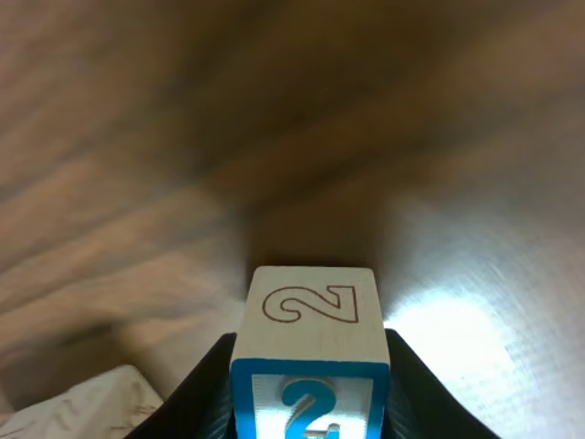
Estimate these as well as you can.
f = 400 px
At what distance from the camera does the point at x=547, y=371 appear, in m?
0.102m
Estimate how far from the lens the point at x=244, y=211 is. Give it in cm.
9.9cm
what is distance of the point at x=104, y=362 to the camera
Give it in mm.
128mm
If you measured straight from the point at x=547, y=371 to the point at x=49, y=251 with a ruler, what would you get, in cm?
14.1cm
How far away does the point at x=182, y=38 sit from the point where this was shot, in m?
0.086m
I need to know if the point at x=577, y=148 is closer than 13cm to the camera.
yes
